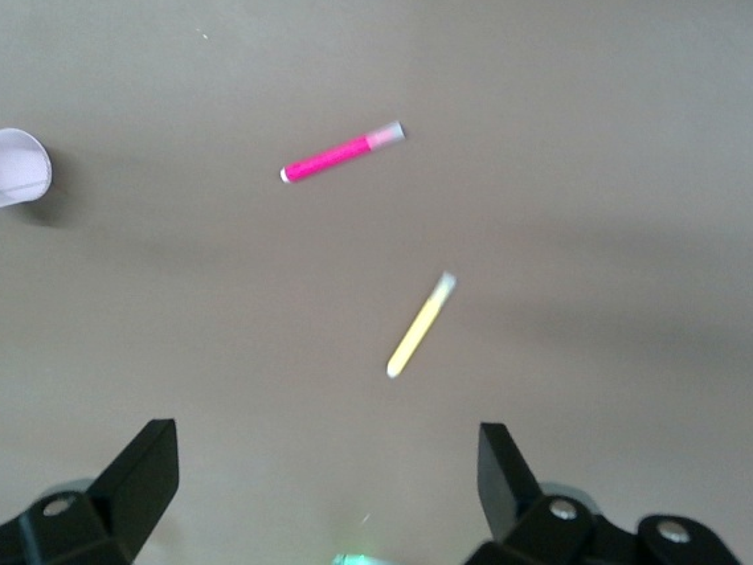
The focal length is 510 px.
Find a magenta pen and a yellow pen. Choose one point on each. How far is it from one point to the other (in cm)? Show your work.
Magenta pen: pixel (392, 134), depth: about 51.3 cm
Yellow pen: pixel (445, 286), depth: about 54.9 cm
Gap across the image: about 16.5 cm
Depth gap = 54.9 - 51.3 = 3.6 cm
Distance = sqrt(gap across the image^2 + depth gap^2) = sqrt(16.5^2 + 3.6^2) = 16.9 cm
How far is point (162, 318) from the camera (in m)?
0.610
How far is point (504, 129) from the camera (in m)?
0.499
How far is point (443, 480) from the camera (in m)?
0.618
